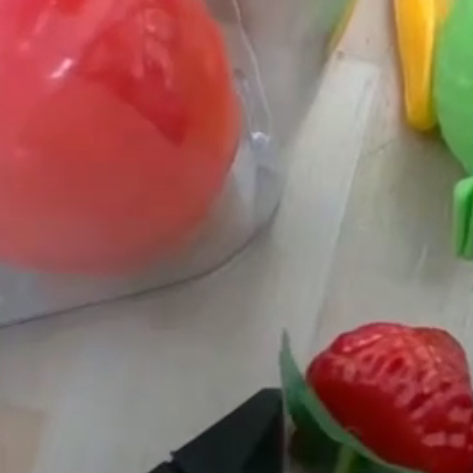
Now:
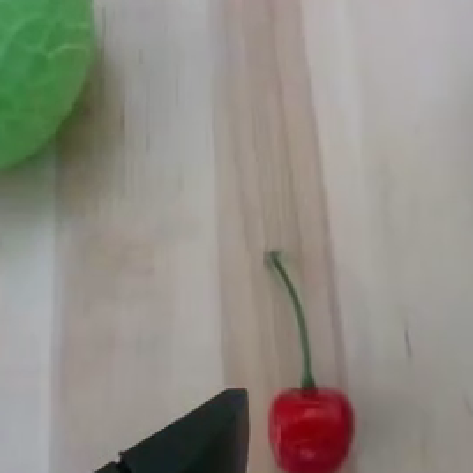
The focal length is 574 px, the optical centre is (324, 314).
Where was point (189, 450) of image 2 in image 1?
on the gripper
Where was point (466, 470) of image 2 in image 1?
out of view
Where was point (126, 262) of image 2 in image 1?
out of view
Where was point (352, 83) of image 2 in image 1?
out of view
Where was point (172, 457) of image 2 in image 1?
on the gripper
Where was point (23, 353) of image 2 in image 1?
out of view
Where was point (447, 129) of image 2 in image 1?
out of view
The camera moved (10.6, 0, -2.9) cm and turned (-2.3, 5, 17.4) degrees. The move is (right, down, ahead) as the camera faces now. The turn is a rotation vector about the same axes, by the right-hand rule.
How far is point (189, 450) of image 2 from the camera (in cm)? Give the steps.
Same point in image 1: it moves with the camera, so can't triangulate
Estimated depth ≈ 7.7 cm
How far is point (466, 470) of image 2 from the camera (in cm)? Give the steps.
Same point in image 1: out of view, so can't triangulate
Estimated depth ≈ 15.8 cm
